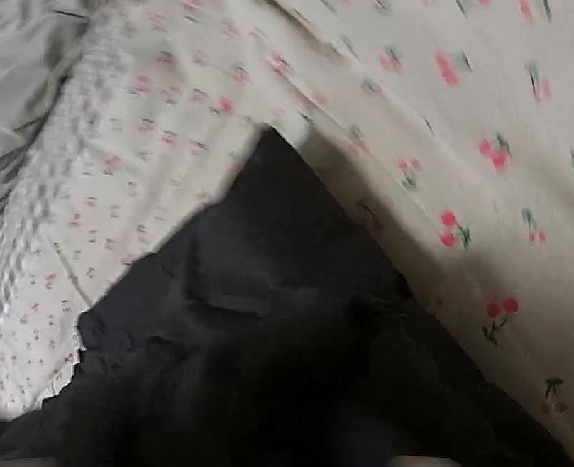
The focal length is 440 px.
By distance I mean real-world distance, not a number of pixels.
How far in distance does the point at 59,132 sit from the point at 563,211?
0.492 meters

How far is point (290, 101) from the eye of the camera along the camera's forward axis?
0.763 feet

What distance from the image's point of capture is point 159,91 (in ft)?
1.026

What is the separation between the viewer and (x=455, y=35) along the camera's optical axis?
0.150 metres

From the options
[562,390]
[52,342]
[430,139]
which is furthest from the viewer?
[52,342]

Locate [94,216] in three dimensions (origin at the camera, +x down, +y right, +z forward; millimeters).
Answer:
(-17, -168, 358)

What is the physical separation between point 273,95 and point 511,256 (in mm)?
160

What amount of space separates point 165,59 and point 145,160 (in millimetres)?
79

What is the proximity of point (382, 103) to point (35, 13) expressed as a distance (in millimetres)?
509

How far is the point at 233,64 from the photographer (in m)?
0.267

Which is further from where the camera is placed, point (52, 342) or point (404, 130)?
point (52, 342)

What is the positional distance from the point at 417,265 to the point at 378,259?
0.016 m

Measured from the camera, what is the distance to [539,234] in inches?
5.12

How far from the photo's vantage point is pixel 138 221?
319mm

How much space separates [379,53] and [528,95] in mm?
75

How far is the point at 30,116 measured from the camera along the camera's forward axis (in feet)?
1.649

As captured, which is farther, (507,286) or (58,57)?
(58,57)

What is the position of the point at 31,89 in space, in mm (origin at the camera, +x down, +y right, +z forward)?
(-200, -330, 487)

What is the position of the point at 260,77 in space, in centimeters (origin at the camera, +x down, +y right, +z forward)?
(-9.4, -1.4, 25.1)

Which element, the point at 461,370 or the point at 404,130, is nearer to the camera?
the point at 461,370

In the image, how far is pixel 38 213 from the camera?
1.443ft

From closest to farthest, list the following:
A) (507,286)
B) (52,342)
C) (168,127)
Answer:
1. (507,286)
2. (168,127)
3. (52,342)

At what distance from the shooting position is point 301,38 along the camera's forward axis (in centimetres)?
22.6
